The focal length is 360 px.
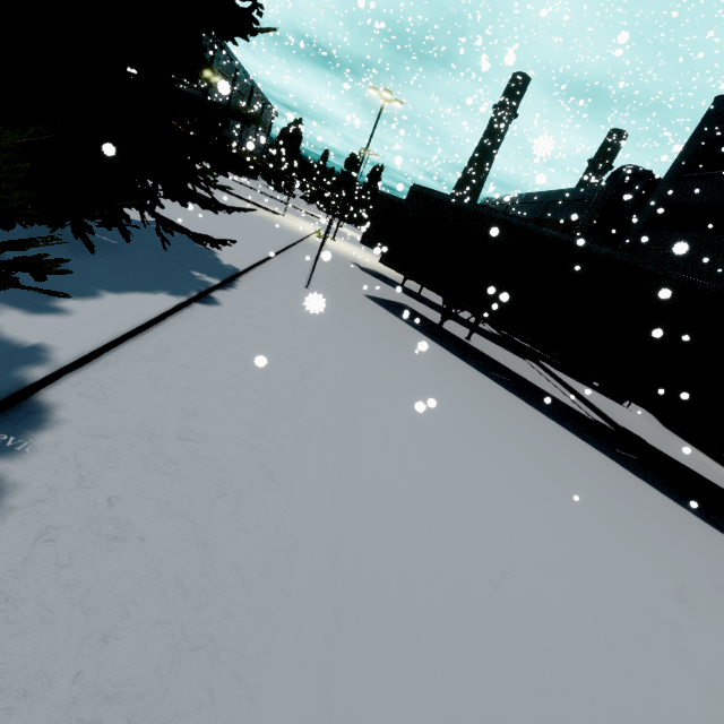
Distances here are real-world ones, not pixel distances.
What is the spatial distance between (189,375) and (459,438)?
422 cm

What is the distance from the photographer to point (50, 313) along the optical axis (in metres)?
3.98

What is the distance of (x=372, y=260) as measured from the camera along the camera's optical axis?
89.6 ft

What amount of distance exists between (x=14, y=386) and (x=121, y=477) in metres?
1.17

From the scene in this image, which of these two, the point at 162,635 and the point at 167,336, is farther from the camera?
the point at 167,336

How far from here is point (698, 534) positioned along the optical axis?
6520 mm

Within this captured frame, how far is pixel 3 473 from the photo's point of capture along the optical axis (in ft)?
7.95

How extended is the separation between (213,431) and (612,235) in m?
27.8

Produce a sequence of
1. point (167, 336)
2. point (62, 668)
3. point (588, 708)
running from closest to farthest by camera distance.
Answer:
point (62, 668)
point (588, 708)
point (167, 336)

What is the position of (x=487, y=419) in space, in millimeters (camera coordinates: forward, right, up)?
(7367, 2544, -1163)

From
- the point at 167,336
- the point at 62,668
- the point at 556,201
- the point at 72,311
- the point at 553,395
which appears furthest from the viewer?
the point at 556,201

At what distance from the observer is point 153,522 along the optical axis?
2555 millimetres

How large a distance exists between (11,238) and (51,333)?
295 cm

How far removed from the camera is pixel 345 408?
532 cm

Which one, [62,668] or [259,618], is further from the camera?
[259,618]

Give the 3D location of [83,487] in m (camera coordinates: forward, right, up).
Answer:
(2.54, -1.96, -0.88)

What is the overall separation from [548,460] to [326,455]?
15.4 ft

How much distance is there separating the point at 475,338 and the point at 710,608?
37.5ft

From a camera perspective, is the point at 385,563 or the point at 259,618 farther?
the point at 385,563

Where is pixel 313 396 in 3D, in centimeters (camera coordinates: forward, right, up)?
(520, -69, -50)

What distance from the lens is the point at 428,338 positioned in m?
11.6

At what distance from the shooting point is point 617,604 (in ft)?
12.9

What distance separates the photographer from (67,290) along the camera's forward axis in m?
4.59
